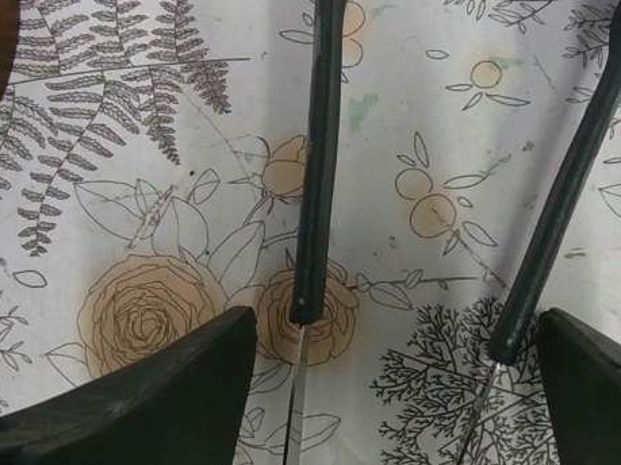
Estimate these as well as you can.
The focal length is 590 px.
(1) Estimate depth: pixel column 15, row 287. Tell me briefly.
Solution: 170 millimeters, roughly.
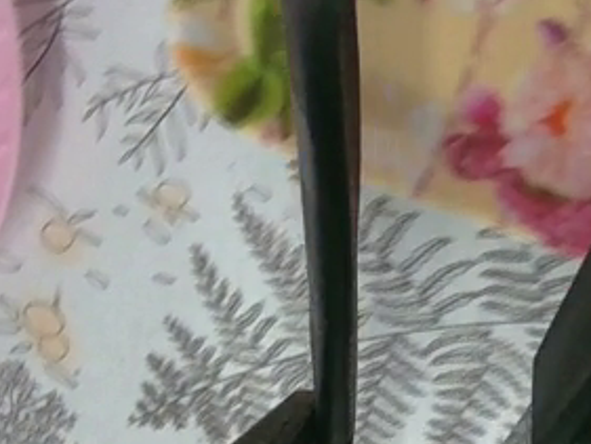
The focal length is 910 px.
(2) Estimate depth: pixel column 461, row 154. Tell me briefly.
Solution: 202 millimeters, roughly.
